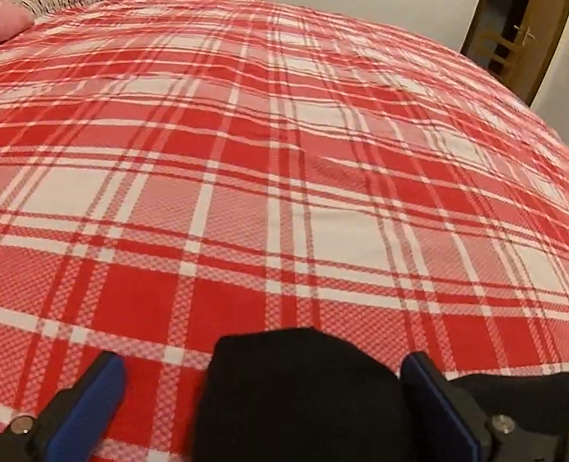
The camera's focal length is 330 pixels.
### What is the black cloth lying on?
the red and white fabric

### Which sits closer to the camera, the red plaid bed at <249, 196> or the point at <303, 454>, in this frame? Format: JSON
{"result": "point at <303, 454>"}

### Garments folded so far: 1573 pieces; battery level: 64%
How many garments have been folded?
1573 pieces

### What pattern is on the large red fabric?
white and red plaid

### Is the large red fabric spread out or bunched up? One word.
spread

